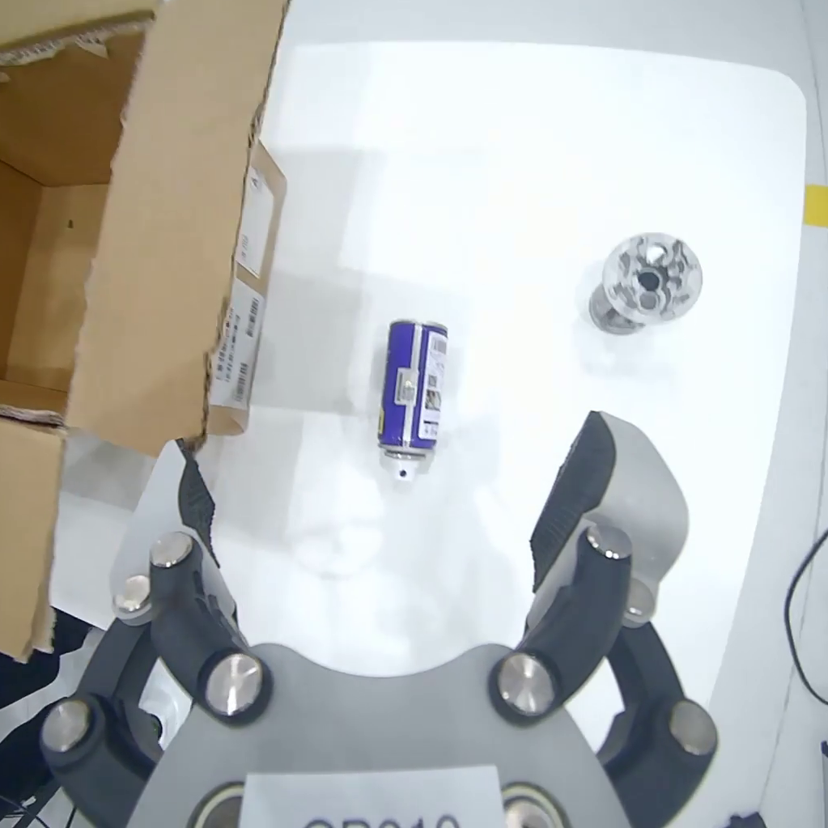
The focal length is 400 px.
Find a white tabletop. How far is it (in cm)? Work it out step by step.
Pixel: (540, 135)
Endpoints: (263, 335), (779, 394)
Span in the image = √((779 − 263)² + (394 − 335)²) = 519 px
Physical span ≈ 40.1 cm
Depth = focal length × physical span / span in the image = 400 × 40.1 / 519 = 30.9 cm
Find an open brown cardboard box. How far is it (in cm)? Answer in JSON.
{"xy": [159, 216], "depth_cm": 17.9}
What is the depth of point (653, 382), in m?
0.280
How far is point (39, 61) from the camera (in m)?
0.228
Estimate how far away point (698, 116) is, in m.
0.287
